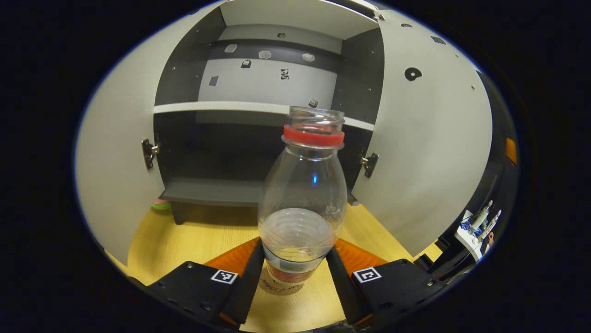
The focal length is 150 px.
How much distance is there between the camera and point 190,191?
25.2 centimetres

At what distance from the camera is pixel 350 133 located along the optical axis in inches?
14.88

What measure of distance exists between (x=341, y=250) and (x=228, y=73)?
1.925ft

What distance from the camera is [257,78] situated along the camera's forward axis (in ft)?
1.34

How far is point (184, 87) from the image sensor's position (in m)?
0.26

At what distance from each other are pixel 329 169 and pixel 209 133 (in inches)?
19.36

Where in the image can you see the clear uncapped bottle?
[302, 203]

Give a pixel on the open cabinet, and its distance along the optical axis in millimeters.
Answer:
(258, 83), 420 millimeters

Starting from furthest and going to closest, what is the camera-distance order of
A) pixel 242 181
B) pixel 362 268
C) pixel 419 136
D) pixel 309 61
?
pixel 309 61, pixel 242 181, pixel 419 136, pixel 362 268

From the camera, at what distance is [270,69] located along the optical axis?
0.40m

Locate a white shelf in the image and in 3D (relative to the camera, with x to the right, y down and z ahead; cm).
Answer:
(221,107), at (-11.6, -10.8, 19.4)

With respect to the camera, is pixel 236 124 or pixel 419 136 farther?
pixel 236 124

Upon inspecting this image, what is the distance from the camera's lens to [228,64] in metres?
0.35

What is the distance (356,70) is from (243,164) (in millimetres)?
494

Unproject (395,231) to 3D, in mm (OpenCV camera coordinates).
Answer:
(191, 136, 210)

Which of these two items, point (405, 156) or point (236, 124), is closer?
point (405, 156)

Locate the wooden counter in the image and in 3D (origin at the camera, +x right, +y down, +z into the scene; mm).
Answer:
[203,241], at (-219, 197, 261)

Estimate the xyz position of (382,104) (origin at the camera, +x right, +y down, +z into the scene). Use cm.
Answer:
(19.4, -16.1, 25.7)

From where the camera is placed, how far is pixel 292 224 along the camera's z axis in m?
0.08

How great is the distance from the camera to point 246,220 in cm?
36.2

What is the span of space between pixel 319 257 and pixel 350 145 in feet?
1.13
